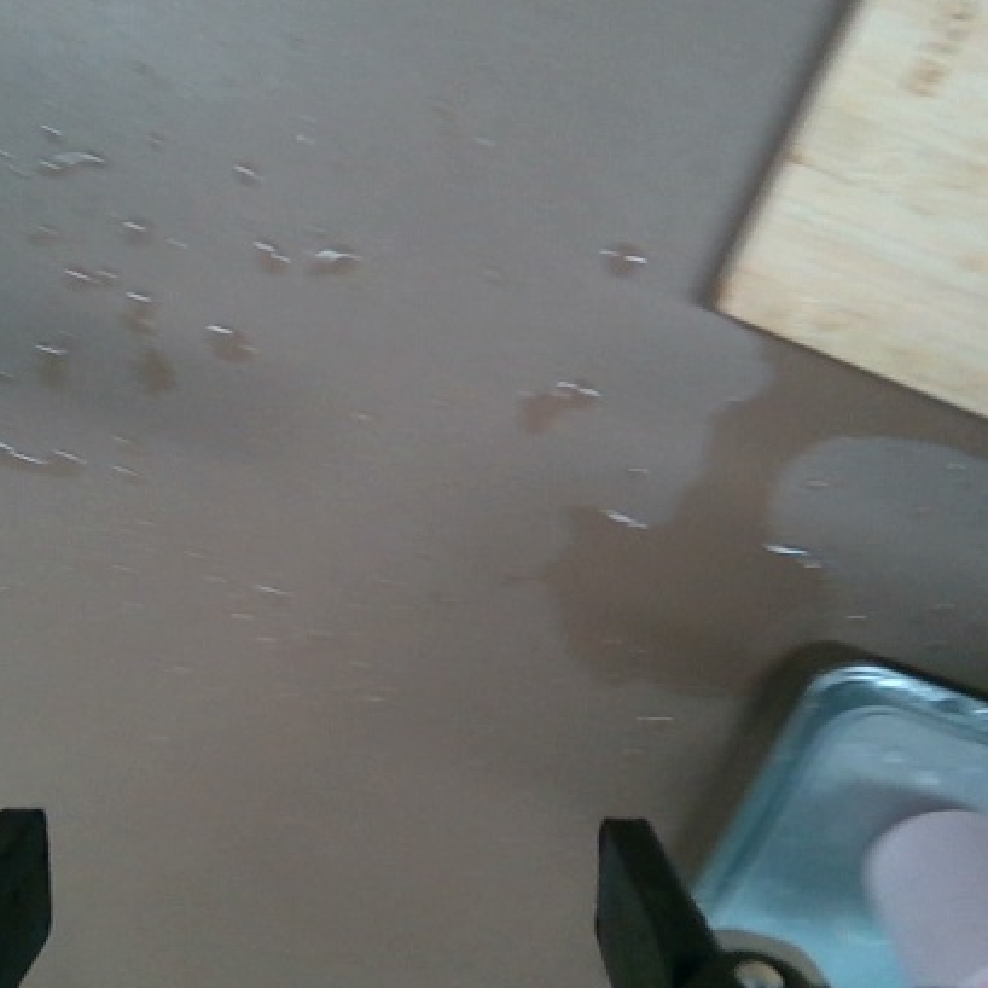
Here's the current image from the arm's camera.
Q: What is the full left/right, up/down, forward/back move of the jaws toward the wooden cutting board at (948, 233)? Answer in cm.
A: 20.1 cm right, 14.4 cm up, 16.3 cm forward
